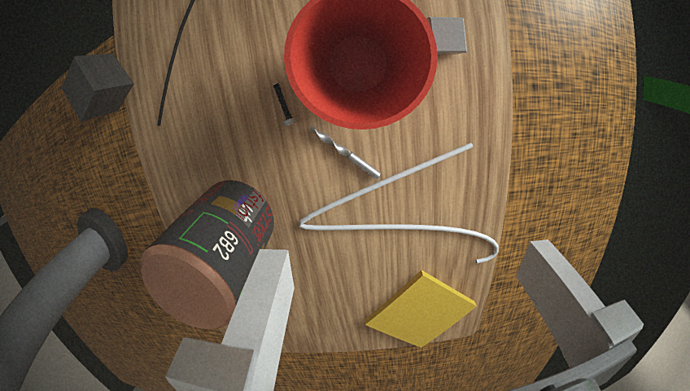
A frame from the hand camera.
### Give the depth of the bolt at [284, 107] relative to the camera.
Close to 19.7 centimeters.

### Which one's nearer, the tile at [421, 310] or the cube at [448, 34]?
It's the cube.

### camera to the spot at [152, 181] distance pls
Maybe 23.4 centimeters.

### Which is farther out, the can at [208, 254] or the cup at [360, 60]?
I'd go with the cup.

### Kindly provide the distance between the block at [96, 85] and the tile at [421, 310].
It comes to 38.8 centimeters.

